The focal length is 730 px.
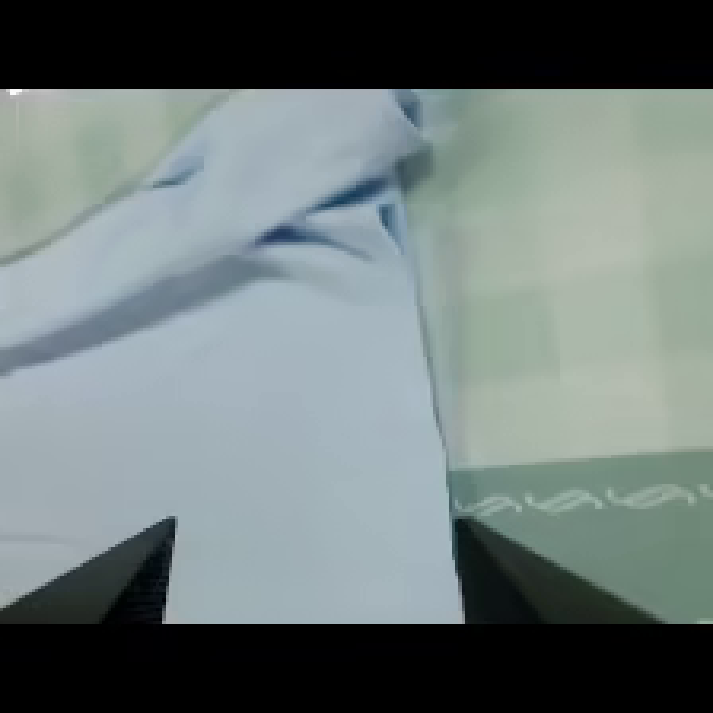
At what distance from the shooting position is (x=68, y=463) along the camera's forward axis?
50.2 centimetres

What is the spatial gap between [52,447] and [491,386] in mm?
312

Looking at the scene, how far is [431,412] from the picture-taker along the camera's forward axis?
36.0 centimetres

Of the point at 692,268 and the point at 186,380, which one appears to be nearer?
the point at 692,268

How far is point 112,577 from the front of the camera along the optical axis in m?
0.152

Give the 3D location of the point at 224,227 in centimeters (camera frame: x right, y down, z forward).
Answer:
(-4.8, -9.5, 41.0)

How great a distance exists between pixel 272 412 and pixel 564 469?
6.49 inches

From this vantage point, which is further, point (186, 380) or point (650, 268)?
point (186, 380)

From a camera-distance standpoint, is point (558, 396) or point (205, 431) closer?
point (558, 396)

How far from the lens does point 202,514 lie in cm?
45.8

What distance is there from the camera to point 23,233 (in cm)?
51.7

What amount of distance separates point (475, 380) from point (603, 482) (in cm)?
7.2

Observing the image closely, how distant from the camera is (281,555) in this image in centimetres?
42.5

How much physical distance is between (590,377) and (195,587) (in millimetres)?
281

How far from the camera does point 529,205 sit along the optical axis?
321 mm

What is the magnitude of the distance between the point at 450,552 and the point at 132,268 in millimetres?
254

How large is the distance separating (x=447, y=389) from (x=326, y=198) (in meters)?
0.116

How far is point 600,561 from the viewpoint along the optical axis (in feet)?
1.049

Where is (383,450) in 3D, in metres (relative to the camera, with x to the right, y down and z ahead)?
(0.038, 0.028, 0.377)

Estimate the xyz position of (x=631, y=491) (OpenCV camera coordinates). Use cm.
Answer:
(13.5, 4.0, 30.7)

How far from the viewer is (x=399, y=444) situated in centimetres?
37.2
